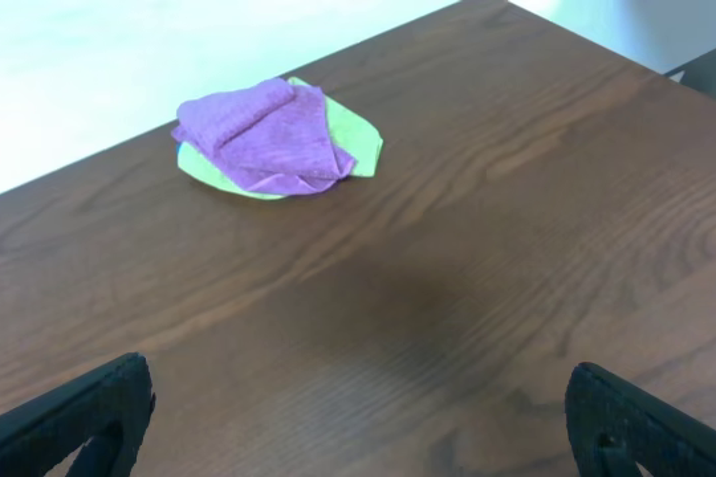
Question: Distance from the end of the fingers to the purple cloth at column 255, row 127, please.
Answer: 15.8 in

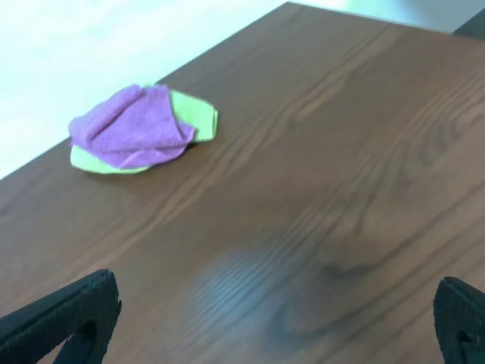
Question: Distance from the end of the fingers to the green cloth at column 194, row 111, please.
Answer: 17.2 in

